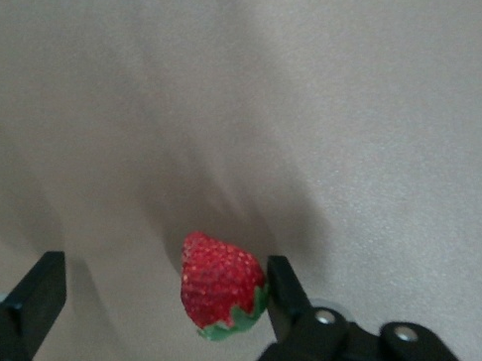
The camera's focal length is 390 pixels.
Question: How far into the scene is the strawberry, counting from the camera? Roughly is fine. Write numbers in words.
Answer: thirteen centimetres

Question: 1.7 centimetres of clearance, enough for the strawberry?
Answer: no

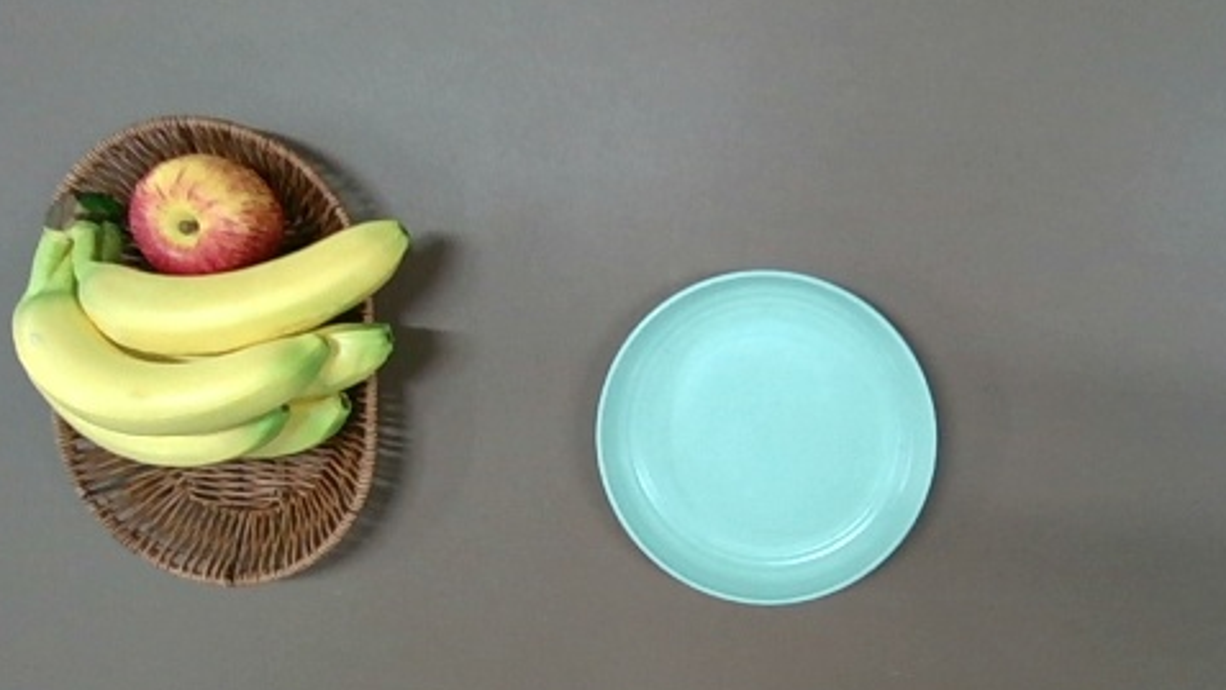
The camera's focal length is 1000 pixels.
Question: How far into the scene is the brown wicker basket, counting from the camera? Roughly is fine. Write numbers in words.
Answer: sixty-two centimetres

Question: 9 centimetres of clearance, enough for the pale mint-green plate?
Answer: no

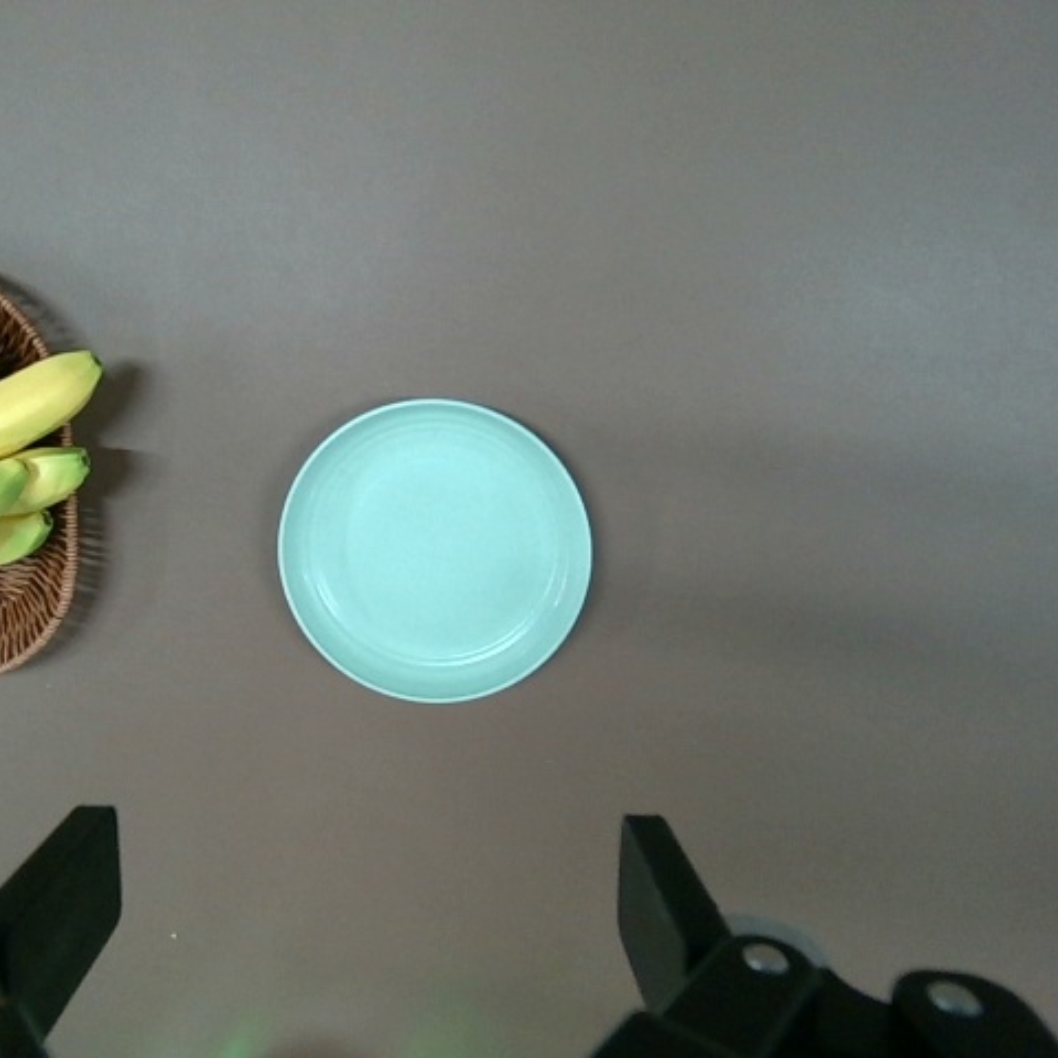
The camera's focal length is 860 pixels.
Question: How far into the scene is the pale mint-green plate, counting from the camera? Roughly is fine. Write numbers in words.
Answer: fifty-six centimetres

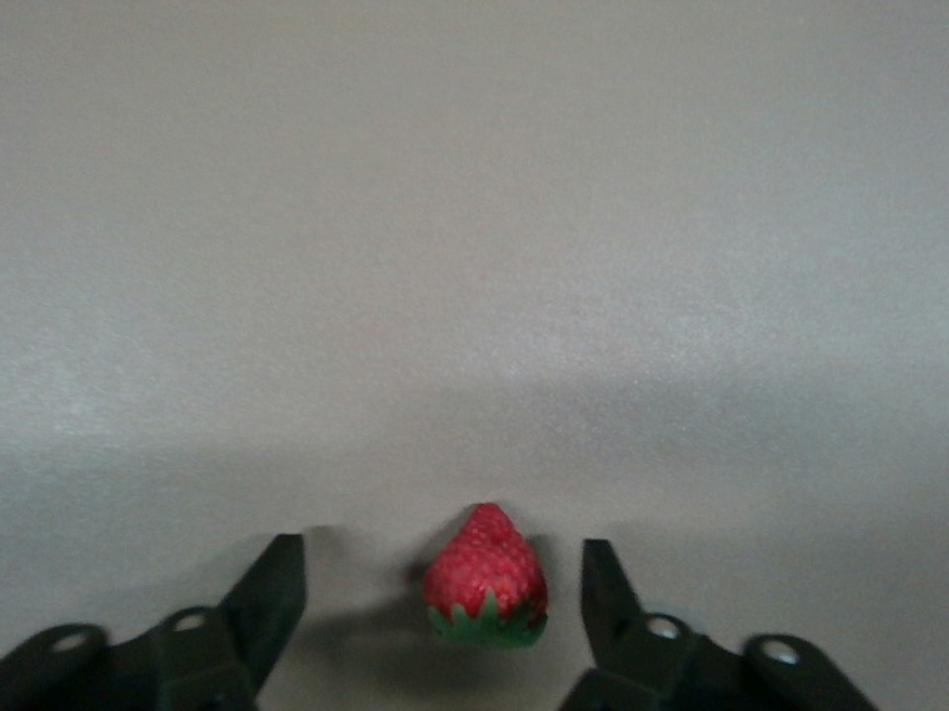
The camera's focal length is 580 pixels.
Question: How far into the scene is the strawberry, counting from the camera? Roughly is fine. Write numbers in words.
Answer: fourteen centimetres

